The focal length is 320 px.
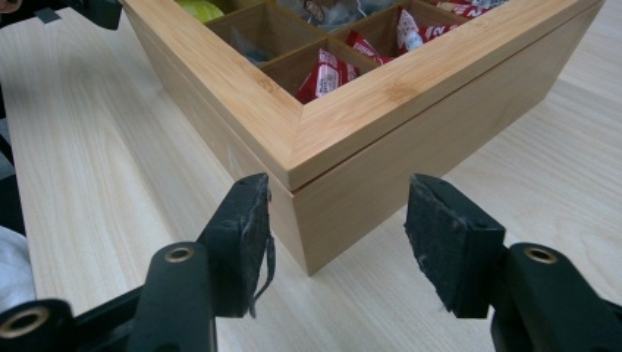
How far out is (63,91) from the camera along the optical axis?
30.3 cm

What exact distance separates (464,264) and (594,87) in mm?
279

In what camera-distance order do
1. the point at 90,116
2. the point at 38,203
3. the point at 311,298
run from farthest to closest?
1. the point at 90,116
2. the point at 38,203
3. the point at 311,298

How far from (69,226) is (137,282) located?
0.229ft

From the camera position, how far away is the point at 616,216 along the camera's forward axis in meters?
0.180

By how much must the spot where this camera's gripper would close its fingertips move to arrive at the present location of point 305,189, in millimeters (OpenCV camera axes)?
(-10, -1, 4)

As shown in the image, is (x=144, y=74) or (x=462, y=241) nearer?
(x=462, y=241)

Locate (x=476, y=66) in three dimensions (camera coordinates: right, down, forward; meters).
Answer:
(0.073, -0.048, 0.140)

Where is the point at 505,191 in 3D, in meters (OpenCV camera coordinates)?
(0.120, 0.010, 0.195)

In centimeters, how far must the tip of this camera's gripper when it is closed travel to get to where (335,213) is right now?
3.2

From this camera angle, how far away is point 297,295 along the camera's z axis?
16.4 centimetres

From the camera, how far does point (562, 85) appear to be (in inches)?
10.07

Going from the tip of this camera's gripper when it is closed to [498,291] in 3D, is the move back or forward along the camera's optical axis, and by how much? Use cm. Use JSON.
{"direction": "back", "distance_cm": 4.4}

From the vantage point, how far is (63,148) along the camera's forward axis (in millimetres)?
251

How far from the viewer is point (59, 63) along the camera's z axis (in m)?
0.339

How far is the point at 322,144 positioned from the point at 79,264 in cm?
17.0

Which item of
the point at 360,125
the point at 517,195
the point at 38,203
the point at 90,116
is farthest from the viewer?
the point at 90,116

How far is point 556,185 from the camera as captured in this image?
196 millimetres

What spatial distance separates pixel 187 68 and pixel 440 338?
0.570 ft

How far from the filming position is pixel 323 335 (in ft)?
0.495

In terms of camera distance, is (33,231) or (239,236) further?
(33,231)

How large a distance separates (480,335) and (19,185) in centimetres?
30.9

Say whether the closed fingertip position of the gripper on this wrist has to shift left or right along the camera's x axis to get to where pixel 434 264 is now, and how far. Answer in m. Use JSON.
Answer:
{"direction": "right", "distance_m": 0.023}

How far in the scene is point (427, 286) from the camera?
16.2 centimetres

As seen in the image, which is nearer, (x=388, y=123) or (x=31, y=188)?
(x=388, y=123)

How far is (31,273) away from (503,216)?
290mm

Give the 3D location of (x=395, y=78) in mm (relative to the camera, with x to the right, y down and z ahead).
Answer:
(35, -40, 131)
